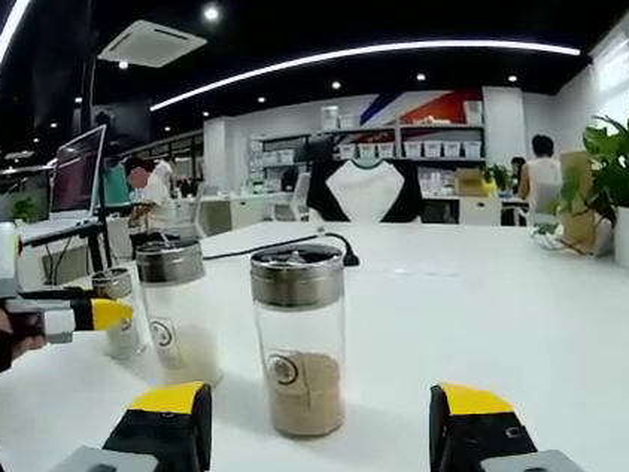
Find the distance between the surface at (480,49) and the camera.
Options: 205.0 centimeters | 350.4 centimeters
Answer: 350.4 centimeters
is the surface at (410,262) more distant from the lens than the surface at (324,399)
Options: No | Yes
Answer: Yes
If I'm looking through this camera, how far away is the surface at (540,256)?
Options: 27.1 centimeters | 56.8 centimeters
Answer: 56.8 centimeters
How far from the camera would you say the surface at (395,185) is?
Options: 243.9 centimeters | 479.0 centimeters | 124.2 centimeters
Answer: 124.2 centimeters
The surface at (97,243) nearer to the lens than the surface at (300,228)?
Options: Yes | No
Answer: Yes
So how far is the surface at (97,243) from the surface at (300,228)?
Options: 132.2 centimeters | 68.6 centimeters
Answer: 68.6 centimeters
